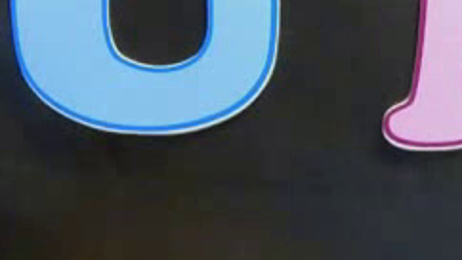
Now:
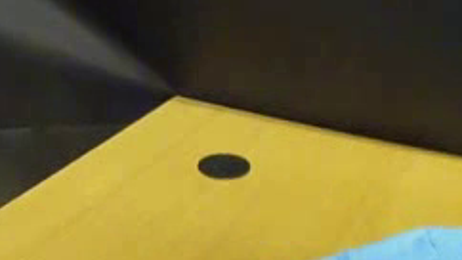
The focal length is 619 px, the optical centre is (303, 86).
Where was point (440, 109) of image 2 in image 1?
out of view
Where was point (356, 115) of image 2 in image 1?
out of view
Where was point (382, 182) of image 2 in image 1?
out of view
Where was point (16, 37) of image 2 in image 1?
out of view
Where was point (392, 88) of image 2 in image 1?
out of view
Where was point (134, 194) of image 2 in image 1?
out of view
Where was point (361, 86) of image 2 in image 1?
out of view
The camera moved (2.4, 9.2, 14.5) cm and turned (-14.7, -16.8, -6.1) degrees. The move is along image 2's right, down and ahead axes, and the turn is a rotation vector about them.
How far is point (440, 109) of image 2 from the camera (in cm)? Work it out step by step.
Match in image 1: out of view, so can't triangulate
Estimated depth ≈ 61.5 cm
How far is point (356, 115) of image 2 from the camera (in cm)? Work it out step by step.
Match in image 1: out of view, so can't triangulate
Estimated depth ≈ 65.9 cm
